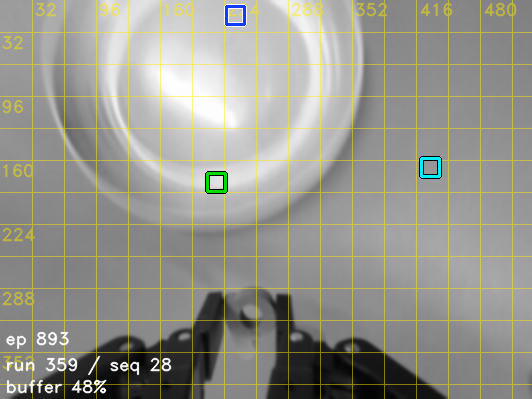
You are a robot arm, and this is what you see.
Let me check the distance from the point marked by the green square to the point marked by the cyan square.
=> 14.5 cm
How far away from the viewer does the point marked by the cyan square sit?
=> 21.7 cm
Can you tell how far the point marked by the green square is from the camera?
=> 21.8 cm
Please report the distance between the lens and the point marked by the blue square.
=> 21.8 cm
